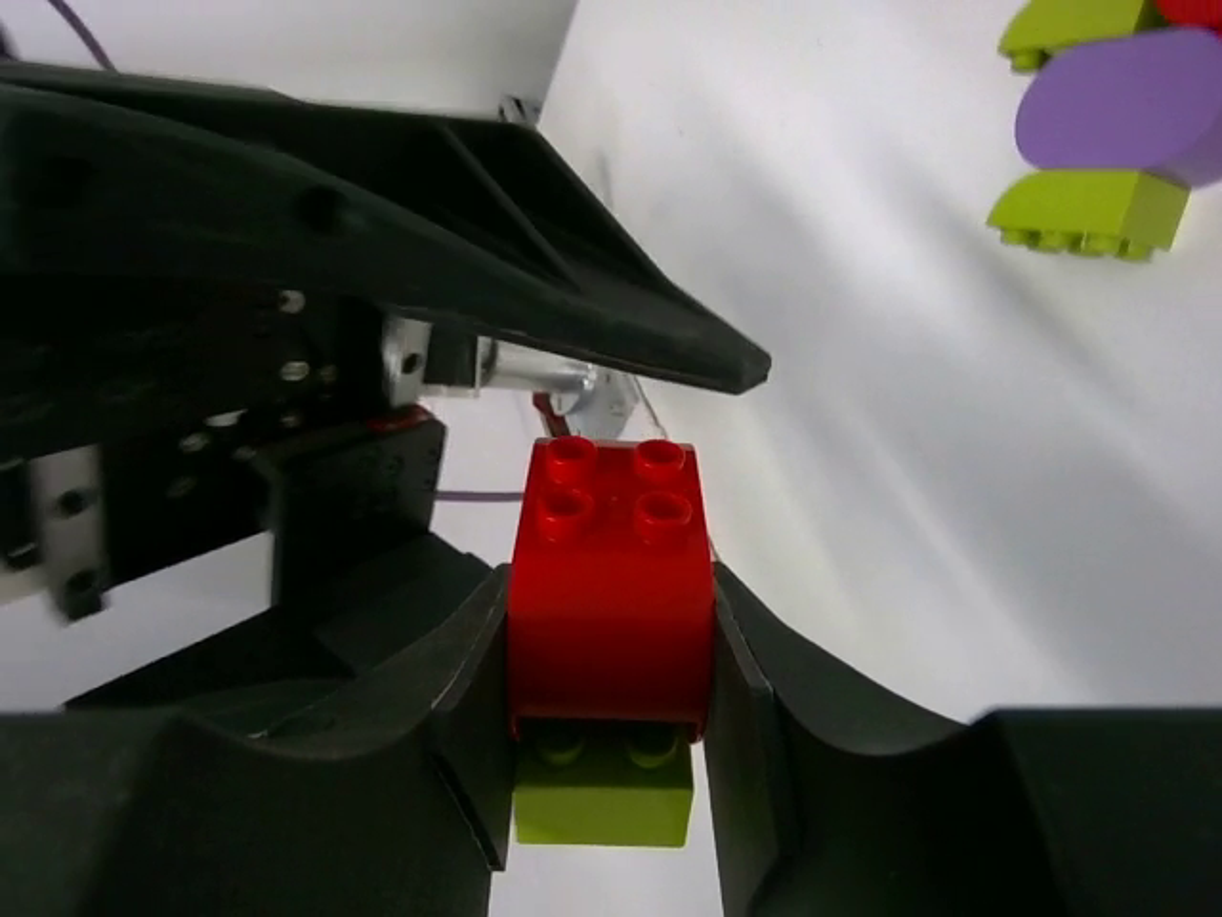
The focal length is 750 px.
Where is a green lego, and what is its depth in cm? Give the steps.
Position in the image: (1121, 214)
Opposite edges: (1083, 255), (1092, 171)
Apparent size = √((1092 - 1083)² + (255 - 171)²) = 84 px
Physical size ≈ 2.5 cm
Distance = focal length × physical size / apparent size = 750 × 2.5 / 84 = 22.3 cm
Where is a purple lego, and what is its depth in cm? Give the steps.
Position in the image: (1131, 104)
Opposite edges: (1118, 41), (1118, 169)
Apparent size = 169 - 41 = 128 px
Physical size ≈ 3.9 cm
Distance = focal length × physical size / apparent size = 750 × 3.9 / 128 = 22.9 cm
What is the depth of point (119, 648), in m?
1.34
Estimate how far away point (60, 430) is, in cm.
12.7
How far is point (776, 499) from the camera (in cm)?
40.3
